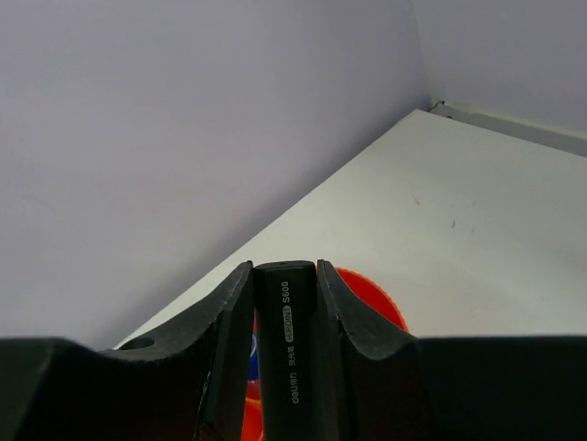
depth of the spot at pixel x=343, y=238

0.413 meters

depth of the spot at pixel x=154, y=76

0.371 meters

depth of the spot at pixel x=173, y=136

0.403 meters

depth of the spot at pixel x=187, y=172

0.425 meters

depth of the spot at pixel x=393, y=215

0.409 meters

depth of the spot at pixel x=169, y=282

0.468 meters

